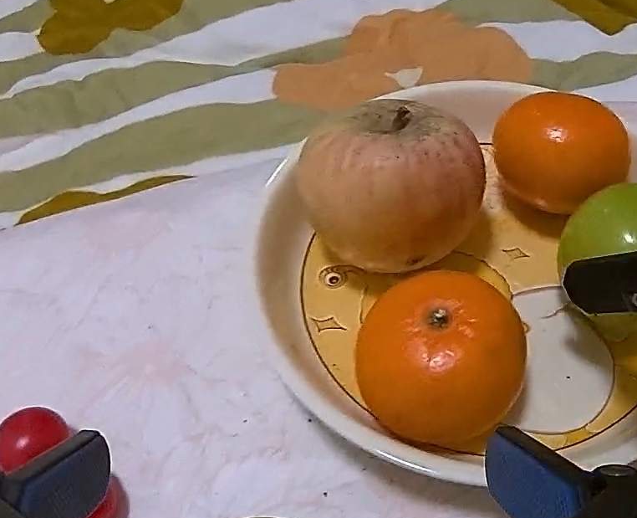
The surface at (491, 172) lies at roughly 28.8 centimeters from the camera.
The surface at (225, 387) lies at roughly 24.1 centimeters from the camera.
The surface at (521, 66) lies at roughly 62.4 centimeters from the camera.
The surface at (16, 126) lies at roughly 68.7 centimeters from the camera.
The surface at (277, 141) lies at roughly 59.9 centimeters from the camera.
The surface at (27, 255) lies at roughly 30.6 centimeters from the camera.
